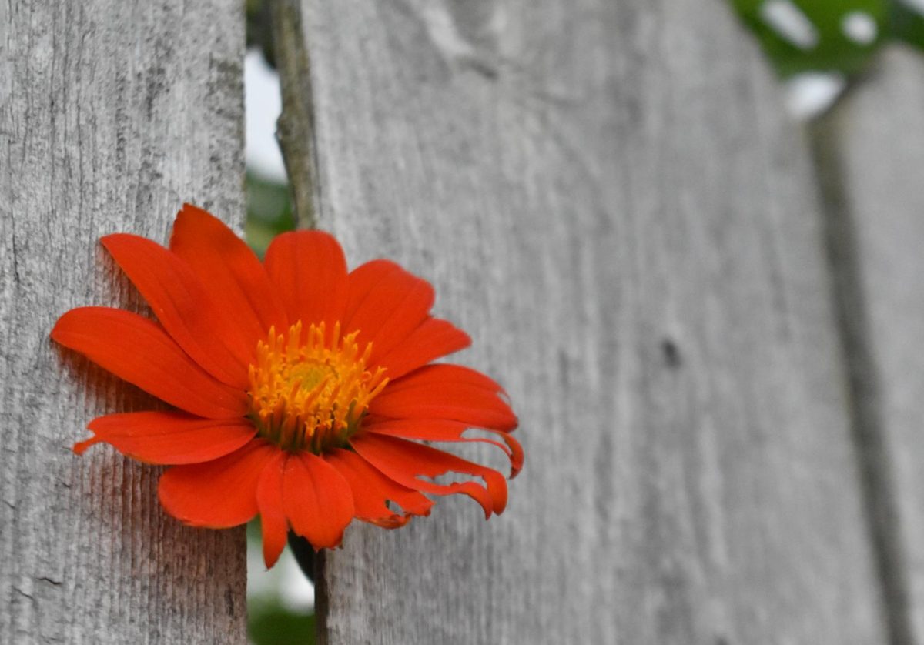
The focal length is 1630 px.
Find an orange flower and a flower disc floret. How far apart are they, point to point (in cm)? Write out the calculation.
Orange flower: pixel (288, 382), depth ≈ 24.3 cm
Flower disc floret: pixel (310, 387), depth ≈ 24.1 cm
Difference in the image plane ≈ 0.4 cm
Depth difference = 24.3 − 24.1 = 0.2 cm
Total distance = √(difference in the image plane² + depth difference²) = √(0.4² + 0.2²) = 0.4 cm
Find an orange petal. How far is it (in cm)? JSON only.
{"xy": [147, 360], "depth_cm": 23.5}
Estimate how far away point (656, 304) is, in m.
0.34
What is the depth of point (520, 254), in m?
0.32
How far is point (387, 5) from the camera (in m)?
0.31
